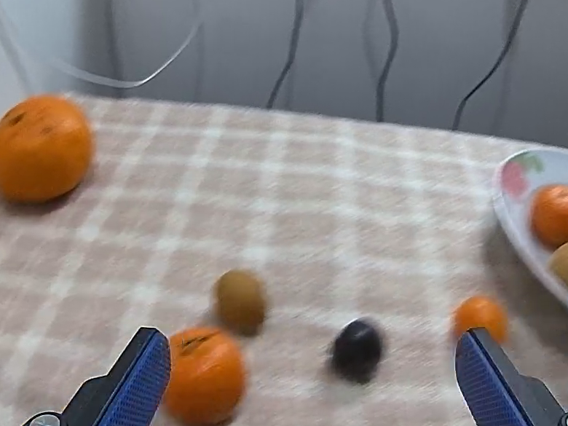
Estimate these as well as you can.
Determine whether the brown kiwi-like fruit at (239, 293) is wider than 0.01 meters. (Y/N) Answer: Y.
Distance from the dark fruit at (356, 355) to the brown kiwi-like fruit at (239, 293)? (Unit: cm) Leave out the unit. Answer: 5.6
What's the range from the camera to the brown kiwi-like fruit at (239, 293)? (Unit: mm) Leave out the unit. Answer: 189
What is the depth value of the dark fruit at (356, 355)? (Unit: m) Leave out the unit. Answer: 0.176
